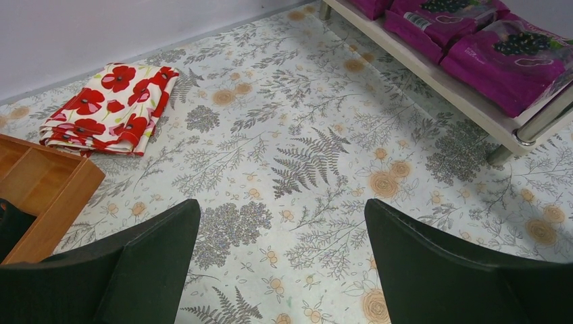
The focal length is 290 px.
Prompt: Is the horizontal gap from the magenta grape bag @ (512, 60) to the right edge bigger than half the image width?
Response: no

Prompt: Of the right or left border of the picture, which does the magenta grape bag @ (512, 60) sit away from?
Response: left

